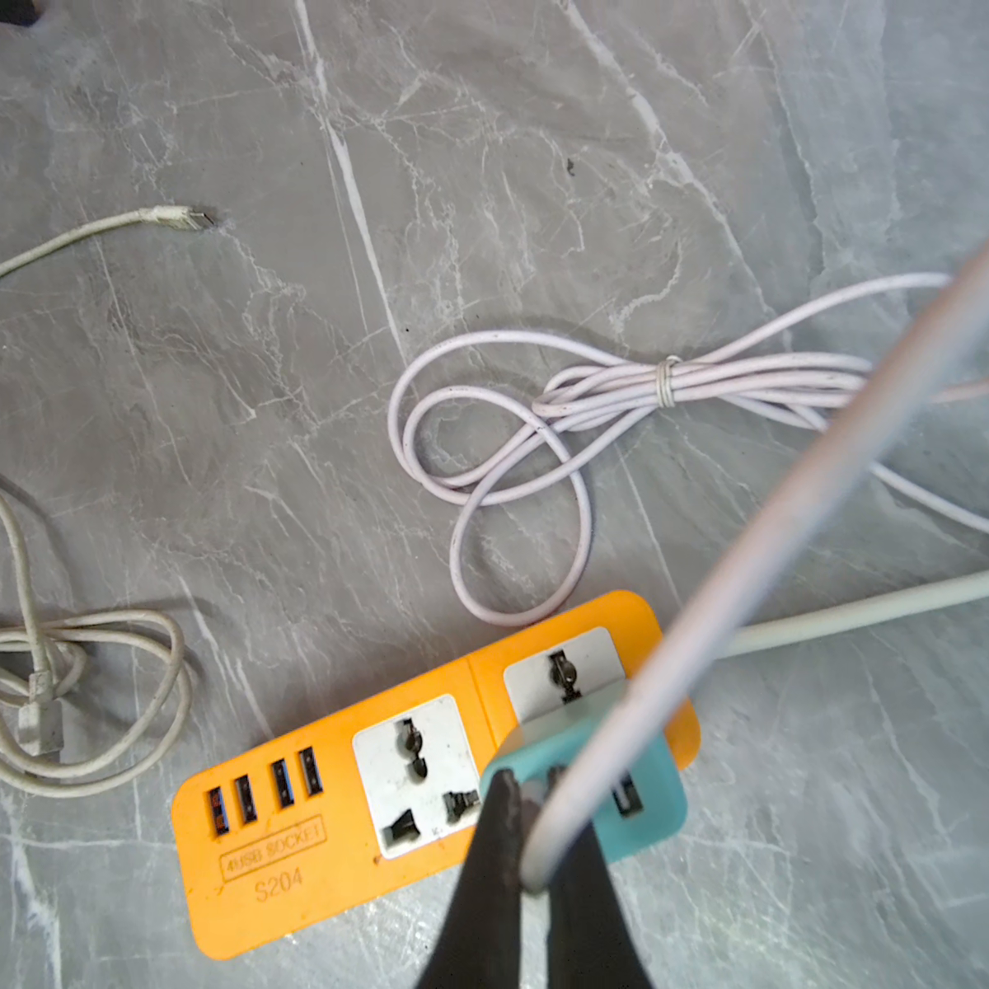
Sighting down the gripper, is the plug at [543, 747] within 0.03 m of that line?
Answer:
Yep
